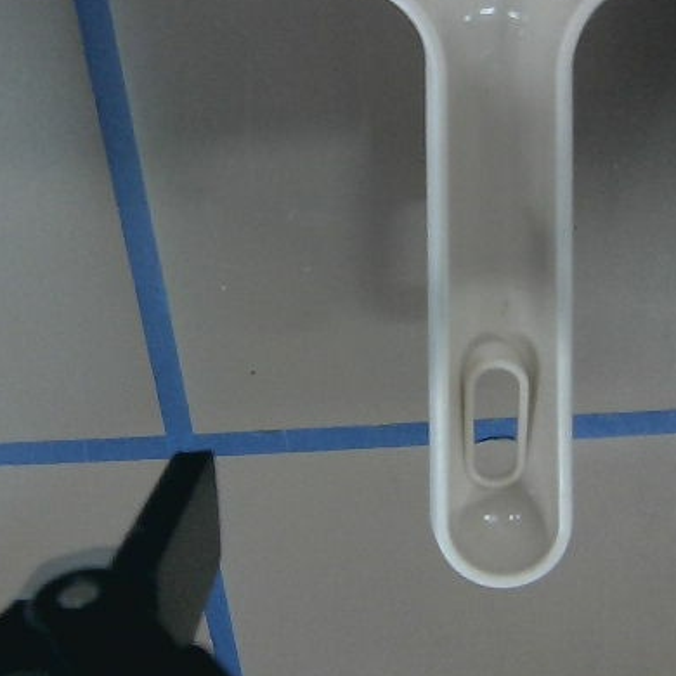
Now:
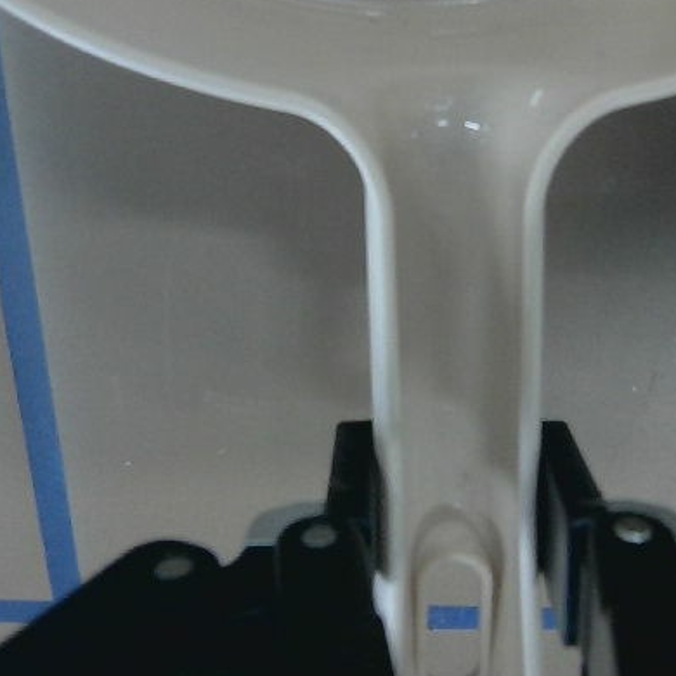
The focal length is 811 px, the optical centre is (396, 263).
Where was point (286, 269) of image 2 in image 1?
[352, 78]
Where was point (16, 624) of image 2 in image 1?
[136, 465]
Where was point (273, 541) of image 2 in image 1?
on the gripper
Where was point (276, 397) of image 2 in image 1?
[354, 210]
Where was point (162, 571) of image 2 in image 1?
on the gripper
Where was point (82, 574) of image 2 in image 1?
[191, 408]
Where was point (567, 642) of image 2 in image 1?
on the gripper
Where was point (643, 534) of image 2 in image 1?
on the gripper
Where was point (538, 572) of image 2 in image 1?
moved
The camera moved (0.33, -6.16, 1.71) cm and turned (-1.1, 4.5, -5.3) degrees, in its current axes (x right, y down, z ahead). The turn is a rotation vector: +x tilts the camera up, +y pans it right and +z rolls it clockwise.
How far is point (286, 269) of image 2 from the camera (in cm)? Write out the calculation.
Same point in image 1: (352, 78)
Lens distortion: small
Without the rotation = (352, 78) rotated by (1.1, -4.5, 5.3) degrees = (306, 54)
Disparity in y = 54 - 269 = -215 px
Pixels from centre = 54 - 263 = -209 px
Depth = (focal length * move down - pixels from centre * move ahead) / disparity = (811 * (-6.16) - (-209) * 1.71) / (-215) = (-4995.76 - (-357.39)) / (-215) = -4638.37 / (-215) = 21.6 cm
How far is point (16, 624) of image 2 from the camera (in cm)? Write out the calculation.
Same point in image 1: (136, 465)
Lens distortion: small
Without the rotation = (136, 465) rotated by (1.1, -4.5, 5.3) degrees = (48, 426)
Disparity in y = 426 - 624 = -198 px
Pixels from centre = 426 - 263 = 163 px
Depth = (focal length * move down - pixels from centre * move ahead) / disparity = (811 * (-6.16) - 163 * 1.71) / (-198) = (-4995.76 - 278.73) / (-198) = -5274.49 / (-198) = 26.6 cm
